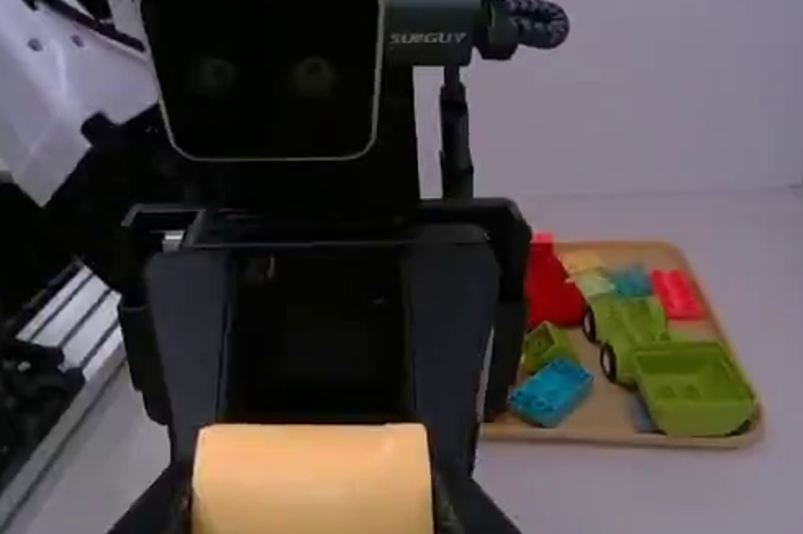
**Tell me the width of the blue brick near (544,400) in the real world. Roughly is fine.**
3cm

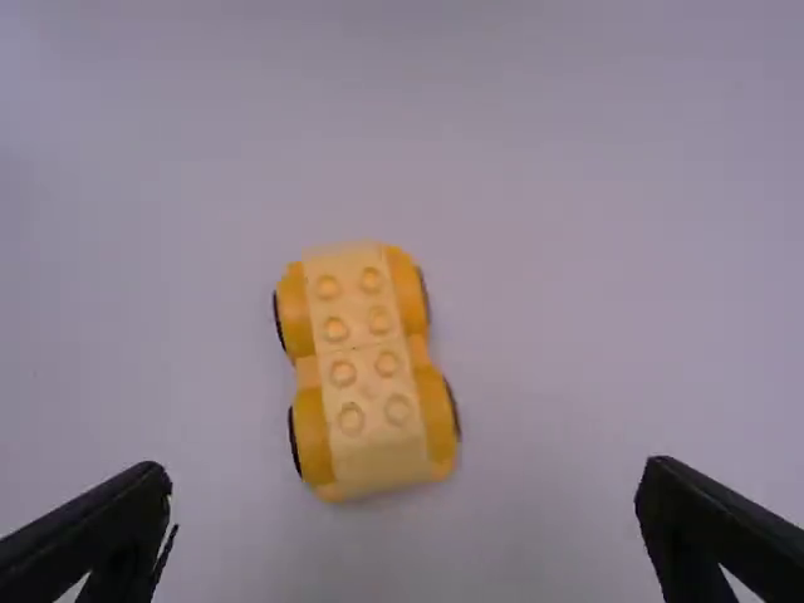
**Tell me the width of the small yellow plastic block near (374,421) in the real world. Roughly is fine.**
5cm

